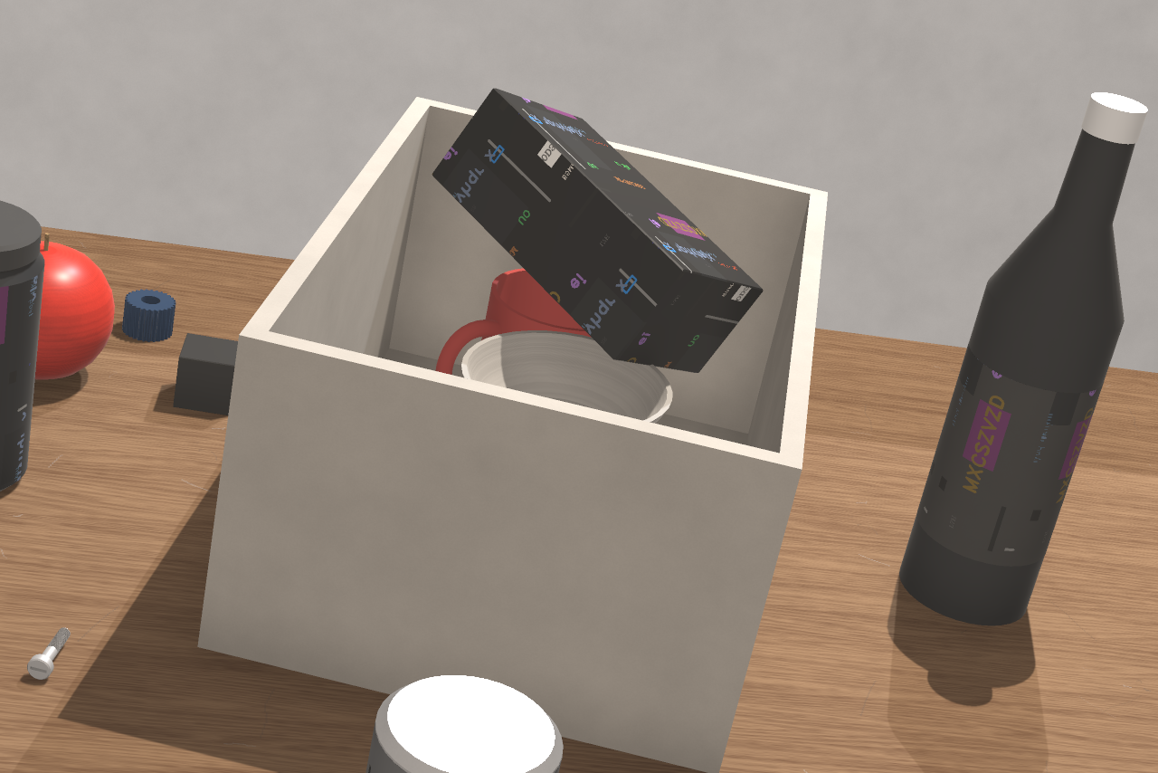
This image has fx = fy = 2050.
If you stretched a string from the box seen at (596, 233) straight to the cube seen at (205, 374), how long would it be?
0.26 m.
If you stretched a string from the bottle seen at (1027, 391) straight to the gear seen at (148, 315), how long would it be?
0.54 m.
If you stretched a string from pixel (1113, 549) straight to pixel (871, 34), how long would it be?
0.43 m.
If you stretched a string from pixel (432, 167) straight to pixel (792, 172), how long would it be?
0.36 m.
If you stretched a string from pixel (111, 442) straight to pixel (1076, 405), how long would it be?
0.54 m.
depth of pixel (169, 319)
1.28 m.
